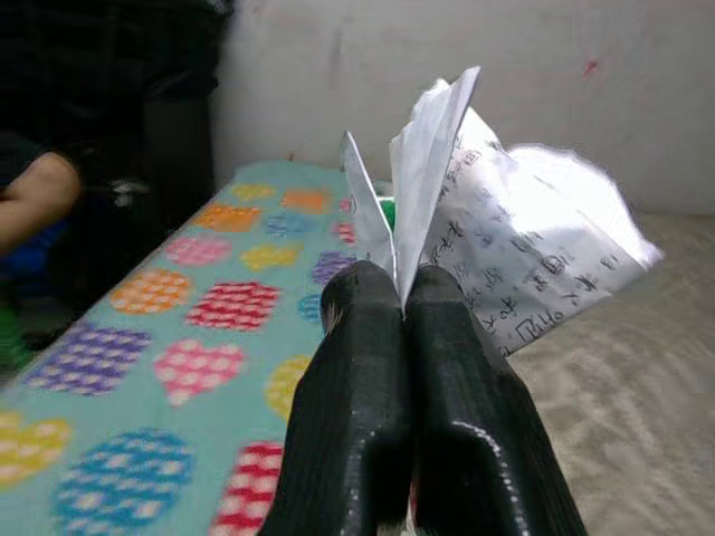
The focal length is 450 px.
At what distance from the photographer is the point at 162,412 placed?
1.854ft

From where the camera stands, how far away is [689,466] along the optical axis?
0.559m

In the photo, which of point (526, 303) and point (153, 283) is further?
point (153, 283)

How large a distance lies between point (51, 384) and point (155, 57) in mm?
740

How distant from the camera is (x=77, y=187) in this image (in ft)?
3.047

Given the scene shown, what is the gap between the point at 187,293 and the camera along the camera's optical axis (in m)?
0.787

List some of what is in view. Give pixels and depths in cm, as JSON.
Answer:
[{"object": "crumpled white printed paper", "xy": [493, 235], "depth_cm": 10.8}]

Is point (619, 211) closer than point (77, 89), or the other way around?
point (619, 211)

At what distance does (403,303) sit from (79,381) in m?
0.652

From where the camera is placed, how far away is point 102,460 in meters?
0.501

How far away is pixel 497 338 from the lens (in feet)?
0.369

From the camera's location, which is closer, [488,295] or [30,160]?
[488,295]

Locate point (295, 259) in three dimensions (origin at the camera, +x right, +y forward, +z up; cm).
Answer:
(-12.3, 91.8, 1.0)

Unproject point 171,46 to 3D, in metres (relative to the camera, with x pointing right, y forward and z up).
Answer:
(-0.414, 1.015, 0.490)

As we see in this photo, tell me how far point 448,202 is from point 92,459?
0.548m

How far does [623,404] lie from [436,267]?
0.684m

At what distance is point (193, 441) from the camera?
533 millimetres

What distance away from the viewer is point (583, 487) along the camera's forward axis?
52.2 cm
